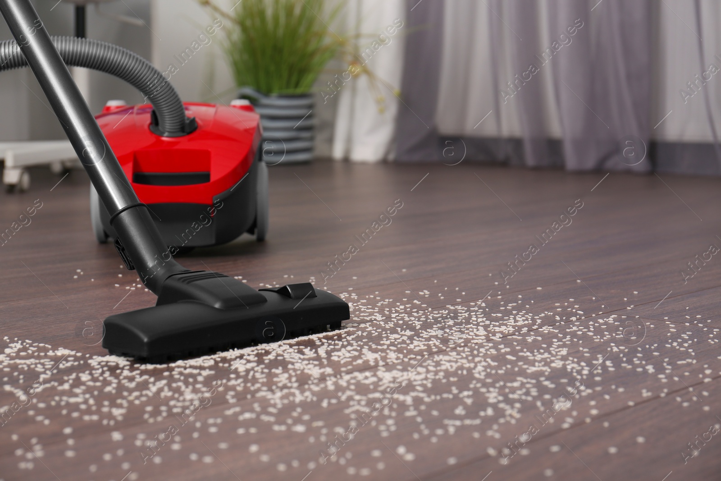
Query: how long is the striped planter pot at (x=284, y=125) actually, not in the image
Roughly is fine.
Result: 0.3 m
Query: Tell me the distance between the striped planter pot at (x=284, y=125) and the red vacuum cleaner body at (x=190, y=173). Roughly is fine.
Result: 1.8 m
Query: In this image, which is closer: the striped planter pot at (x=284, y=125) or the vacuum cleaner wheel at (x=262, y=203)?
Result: the vacuum cleaner wheel
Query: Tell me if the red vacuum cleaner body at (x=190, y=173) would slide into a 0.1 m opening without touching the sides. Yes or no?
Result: no
